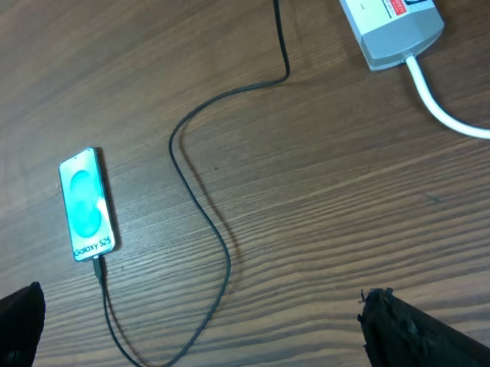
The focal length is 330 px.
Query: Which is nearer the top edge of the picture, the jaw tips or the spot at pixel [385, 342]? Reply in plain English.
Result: The jaw tips are nearer the top of the picture than the spot at pixel [385, 342].
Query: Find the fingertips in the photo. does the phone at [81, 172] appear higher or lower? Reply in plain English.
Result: In the photo, the phone at [81, 172] appears higher than the fingertips.
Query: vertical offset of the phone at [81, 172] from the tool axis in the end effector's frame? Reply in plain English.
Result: In the tool frame, the vertical correction needed to align with the phone at [81, 172] is 10.4 cm down.
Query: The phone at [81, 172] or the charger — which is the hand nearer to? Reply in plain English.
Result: Of the charger and the phone, the fingertips are closer to the charger.
